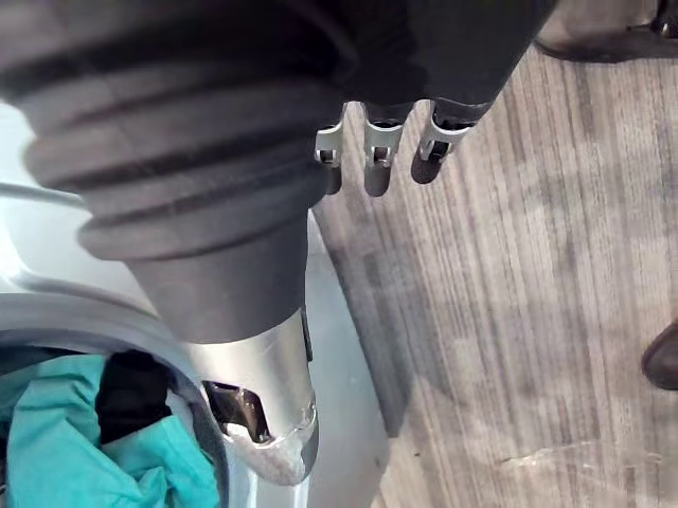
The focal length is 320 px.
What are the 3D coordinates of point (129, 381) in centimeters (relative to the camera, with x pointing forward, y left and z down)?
(25.7, 16.2, 9.3)

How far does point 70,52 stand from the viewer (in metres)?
0.04

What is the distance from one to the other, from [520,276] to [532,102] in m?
0.20

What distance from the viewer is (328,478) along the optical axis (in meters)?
0.41

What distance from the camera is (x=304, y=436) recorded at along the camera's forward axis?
91 mm

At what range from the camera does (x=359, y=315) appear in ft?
1.72

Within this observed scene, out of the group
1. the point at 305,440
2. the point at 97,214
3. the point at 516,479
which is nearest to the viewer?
the point at 97,214

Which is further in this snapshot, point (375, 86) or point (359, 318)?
point (359, 318)

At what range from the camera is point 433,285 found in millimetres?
456

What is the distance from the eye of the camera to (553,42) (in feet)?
1.06

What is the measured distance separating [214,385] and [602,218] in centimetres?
44.5

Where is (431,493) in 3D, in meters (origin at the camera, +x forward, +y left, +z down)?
(0.556, -0.177, 0.398)

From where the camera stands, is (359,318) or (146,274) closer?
(146,274)

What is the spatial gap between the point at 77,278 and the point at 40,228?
4.2 centimetres

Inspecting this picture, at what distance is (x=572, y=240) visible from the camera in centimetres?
37.5

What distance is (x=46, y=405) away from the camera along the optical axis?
0.22 m

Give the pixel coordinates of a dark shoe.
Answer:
(661, 361)

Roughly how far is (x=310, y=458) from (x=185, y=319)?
0.07m
